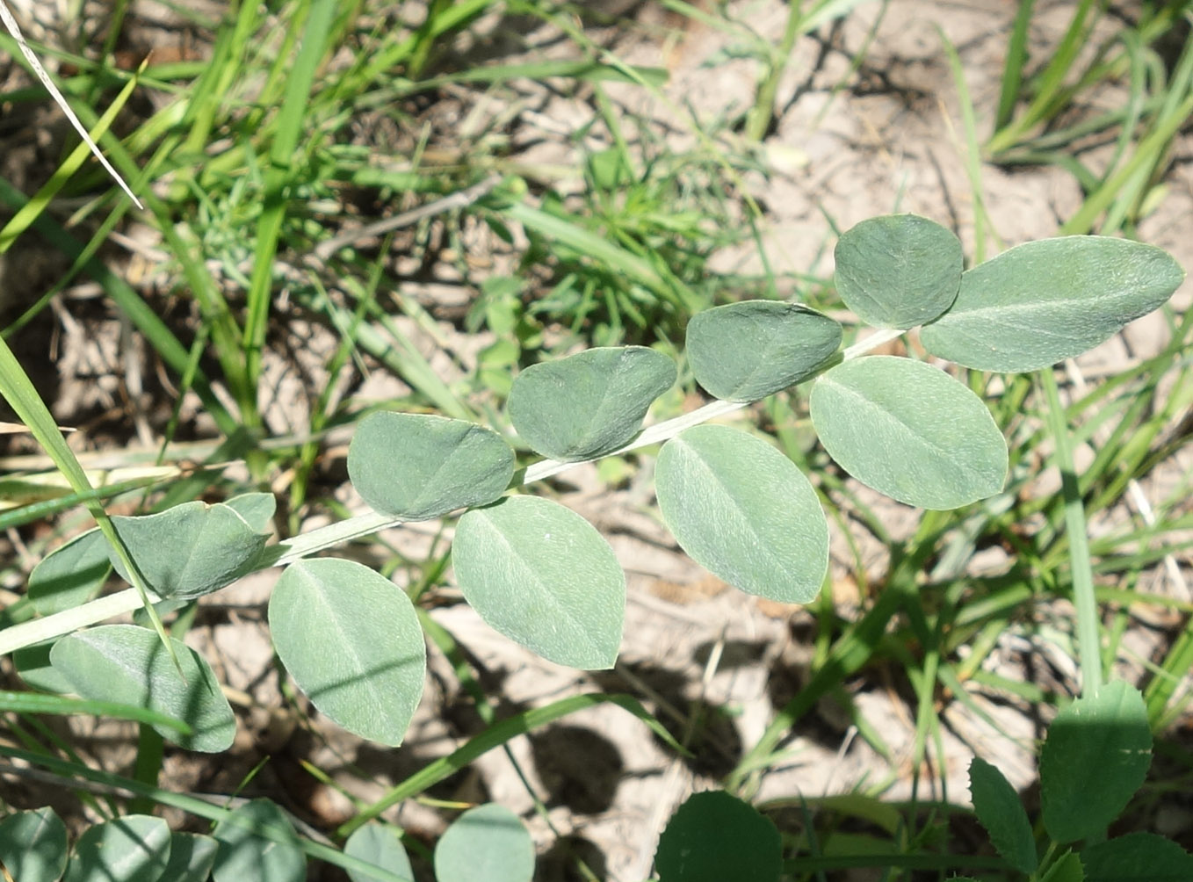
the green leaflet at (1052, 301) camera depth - 162 millimeters
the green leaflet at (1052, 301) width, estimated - 12 millimeters
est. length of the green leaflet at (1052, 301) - 28 millimeters
